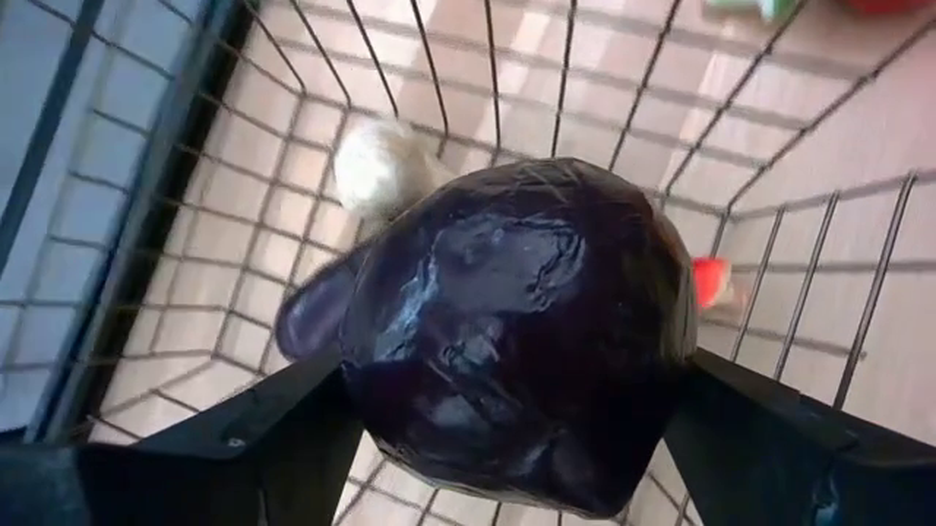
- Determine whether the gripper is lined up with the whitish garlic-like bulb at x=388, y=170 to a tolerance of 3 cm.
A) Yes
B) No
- B
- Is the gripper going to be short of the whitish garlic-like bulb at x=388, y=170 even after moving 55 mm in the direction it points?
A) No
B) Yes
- B
